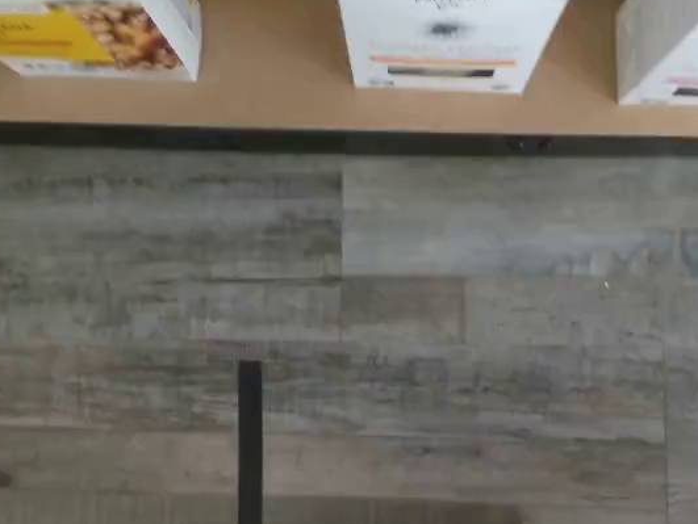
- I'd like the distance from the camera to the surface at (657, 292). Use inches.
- The camera is 24.0 in from the surface at (657, 292).
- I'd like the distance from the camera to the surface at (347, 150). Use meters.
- Depth: 0.635 m.
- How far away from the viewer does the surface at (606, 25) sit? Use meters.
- Roughly 0.562 m.
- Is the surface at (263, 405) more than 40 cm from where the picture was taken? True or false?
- true
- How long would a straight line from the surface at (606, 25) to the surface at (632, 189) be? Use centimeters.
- They're about 13.1 cm apart.
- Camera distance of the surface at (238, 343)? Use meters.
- Roughly 0.625 m.
